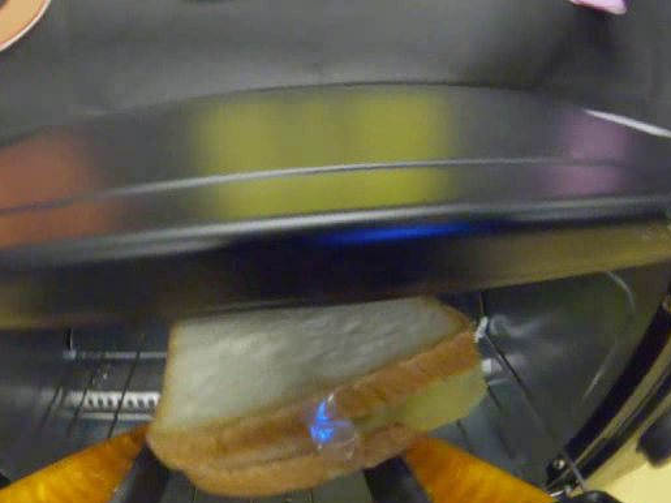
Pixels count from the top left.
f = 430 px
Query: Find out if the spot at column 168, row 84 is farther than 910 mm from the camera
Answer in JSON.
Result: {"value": false}
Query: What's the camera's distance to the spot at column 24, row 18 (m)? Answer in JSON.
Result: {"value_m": 0.400}
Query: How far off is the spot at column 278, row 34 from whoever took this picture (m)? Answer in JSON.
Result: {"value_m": 0.490}
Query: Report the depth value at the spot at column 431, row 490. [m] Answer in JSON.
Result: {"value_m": 0.100}
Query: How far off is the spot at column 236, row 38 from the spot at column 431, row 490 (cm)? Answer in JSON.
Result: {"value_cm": 57.0}
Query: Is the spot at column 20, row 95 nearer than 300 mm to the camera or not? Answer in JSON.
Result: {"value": false}
